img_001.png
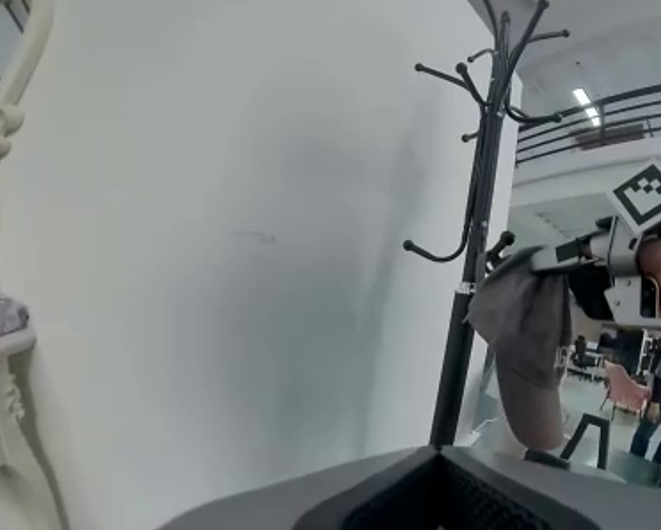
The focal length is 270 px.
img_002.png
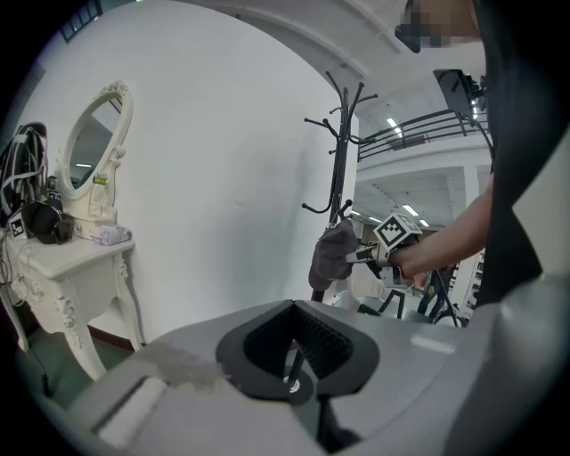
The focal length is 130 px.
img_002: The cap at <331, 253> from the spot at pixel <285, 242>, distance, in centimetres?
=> They're about 38.2 centimetres apart.
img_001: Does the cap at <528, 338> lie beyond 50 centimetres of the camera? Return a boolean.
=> false
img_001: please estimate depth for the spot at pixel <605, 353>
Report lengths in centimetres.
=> The spot at pixel <605, 353> sits about 355.0 centimetres away.
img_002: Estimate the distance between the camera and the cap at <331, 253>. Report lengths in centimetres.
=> Around 41.2 centimetres.
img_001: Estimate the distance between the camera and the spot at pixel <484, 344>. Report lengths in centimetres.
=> It's 81.5 centimetres away.
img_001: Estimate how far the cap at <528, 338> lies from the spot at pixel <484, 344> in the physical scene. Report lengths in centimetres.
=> Around 68.7 centimetres.
